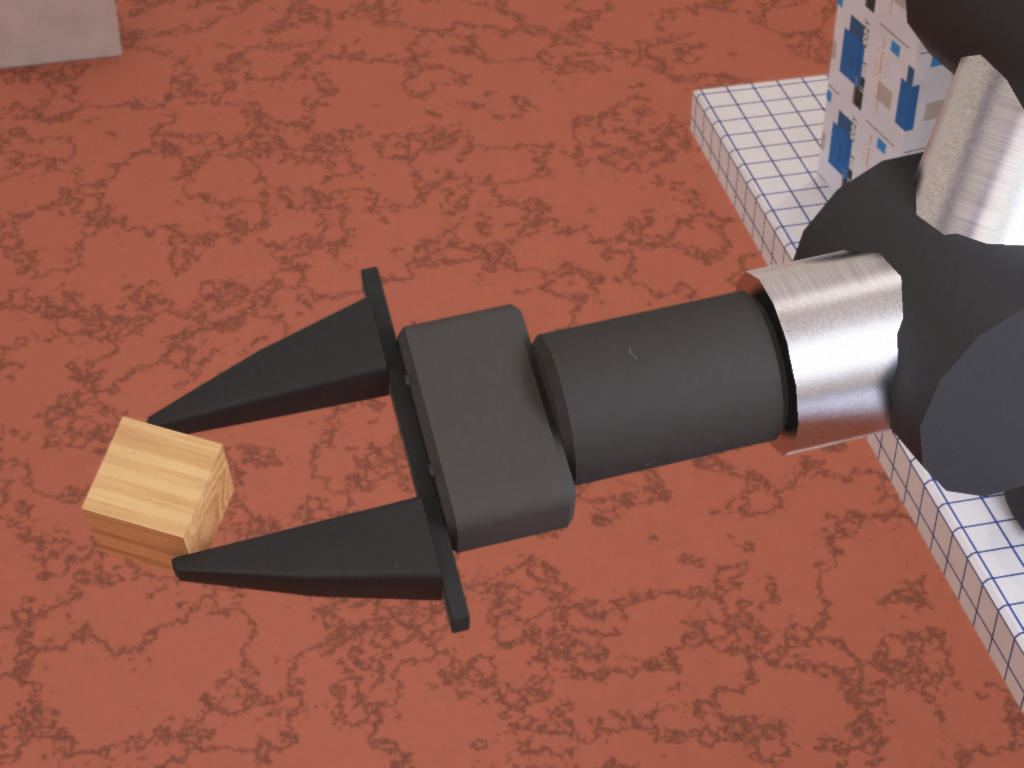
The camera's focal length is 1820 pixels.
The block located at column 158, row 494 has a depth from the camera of 57.4 cm.
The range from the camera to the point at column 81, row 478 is 208.6 cm.
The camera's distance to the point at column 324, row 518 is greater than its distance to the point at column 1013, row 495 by 124.9 cm.
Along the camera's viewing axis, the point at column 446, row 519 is 57.8 cm out.
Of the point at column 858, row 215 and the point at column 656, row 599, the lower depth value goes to the point at column 858, row 215.
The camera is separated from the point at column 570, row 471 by 59.6 cm.
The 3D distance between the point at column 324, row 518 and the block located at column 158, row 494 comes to 146.7 cm.
